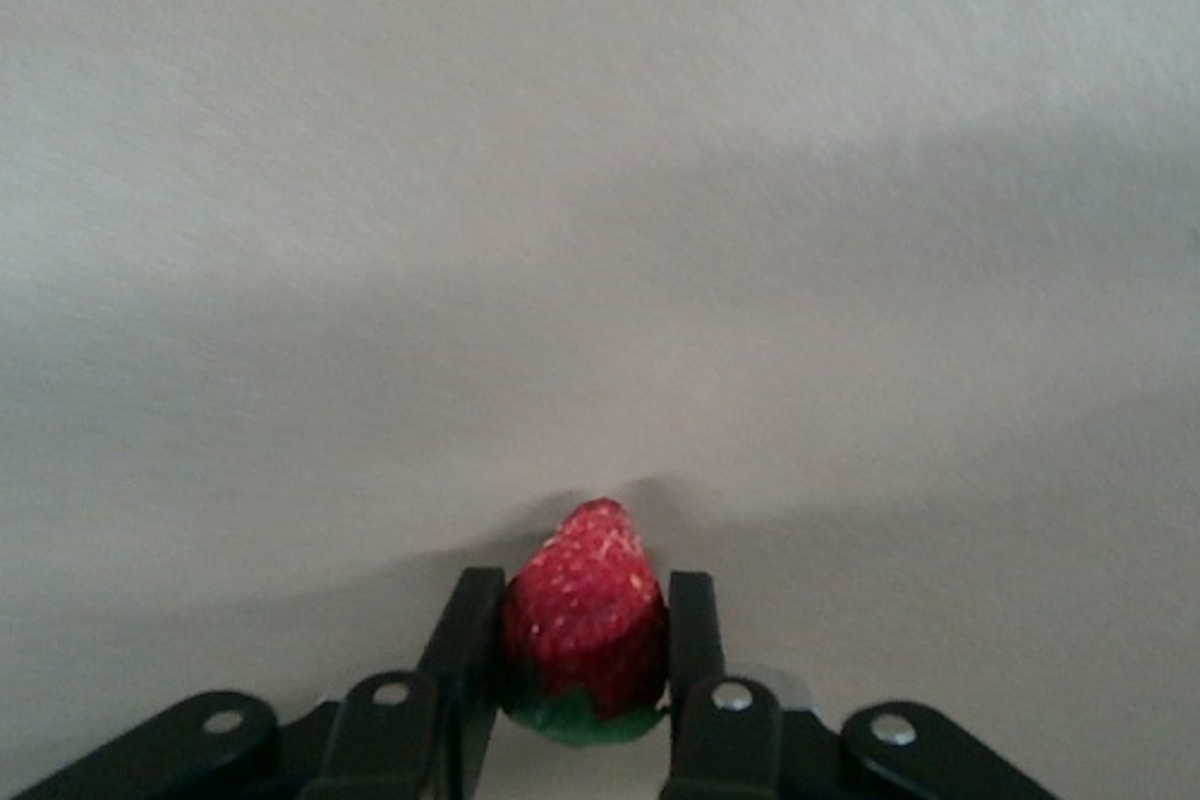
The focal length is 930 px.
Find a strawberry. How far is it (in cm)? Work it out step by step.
Location: (583, 611)
Endpoints: (585, 504), (585, 741)
Span in pixels = 741 - 504 = 237 px
Physical span ≈ 3.8 cm
Distance = focal length * physical span / span in pixels = 930 * 3.8 / 237 = 14.9 cm
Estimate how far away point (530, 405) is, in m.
0.168
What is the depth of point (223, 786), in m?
0.103
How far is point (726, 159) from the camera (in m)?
0.166
